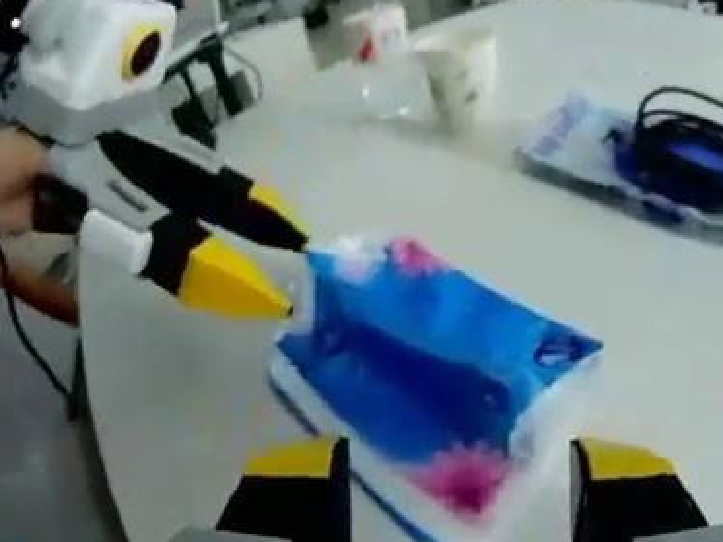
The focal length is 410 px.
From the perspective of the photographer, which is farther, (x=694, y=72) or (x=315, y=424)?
(x=694, y=72)

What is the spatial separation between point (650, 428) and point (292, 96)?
2.027 ft

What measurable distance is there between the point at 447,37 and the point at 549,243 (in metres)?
0.23

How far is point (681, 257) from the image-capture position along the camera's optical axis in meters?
0.17

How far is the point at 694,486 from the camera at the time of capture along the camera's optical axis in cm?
9.6

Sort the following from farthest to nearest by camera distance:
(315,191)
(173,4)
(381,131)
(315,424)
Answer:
1. (173,4)
2. (381,131)
3. (315,191)
4. (315,424)

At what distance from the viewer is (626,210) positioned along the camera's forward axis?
0.678ft

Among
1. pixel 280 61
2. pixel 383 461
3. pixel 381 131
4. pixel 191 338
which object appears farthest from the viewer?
pixel 280 61

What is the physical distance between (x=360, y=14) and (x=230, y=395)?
0.33m

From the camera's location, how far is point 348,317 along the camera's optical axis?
17.4cm

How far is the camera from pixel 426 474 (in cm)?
13.8

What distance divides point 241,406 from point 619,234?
22.4 centimetres

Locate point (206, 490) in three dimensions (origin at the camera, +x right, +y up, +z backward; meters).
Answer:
(-0.080, -0.103, -0.169)

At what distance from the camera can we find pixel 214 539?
0.07 meters

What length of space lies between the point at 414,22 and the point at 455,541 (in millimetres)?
4121

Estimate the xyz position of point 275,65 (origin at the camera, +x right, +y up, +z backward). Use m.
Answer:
(-0.470, 0.989, -1.824)

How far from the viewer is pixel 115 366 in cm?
25.9

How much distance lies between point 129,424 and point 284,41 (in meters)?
2.01

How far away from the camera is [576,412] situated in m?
0.14

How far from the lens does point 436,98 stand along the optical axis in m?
0.32

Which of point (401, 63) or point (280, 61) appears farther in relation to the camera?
point (280, 61)

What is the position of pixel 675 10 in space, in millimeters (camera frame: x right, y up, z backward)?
(649, 592, -573)

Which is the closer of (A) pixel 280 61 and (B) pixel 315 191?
(B) pixel 315 191
